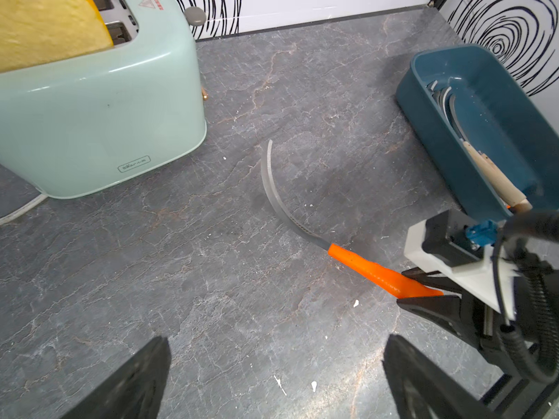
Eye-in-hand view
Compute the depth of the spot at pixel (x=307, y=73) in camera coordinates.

It's roughly 18.8 inches from the lens.

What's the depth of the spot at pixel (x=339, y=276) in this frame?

Approximately 13.9 inches.

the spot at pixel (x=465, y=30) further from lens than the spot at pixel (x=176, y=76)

Yes

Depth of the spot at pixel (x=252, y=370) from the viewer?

Depth: 11.4 inches.

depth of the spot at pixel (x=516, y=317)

Maybe 7.4 inches.

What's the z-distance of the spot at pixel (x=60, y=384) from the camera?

9.7 inches from the camera.

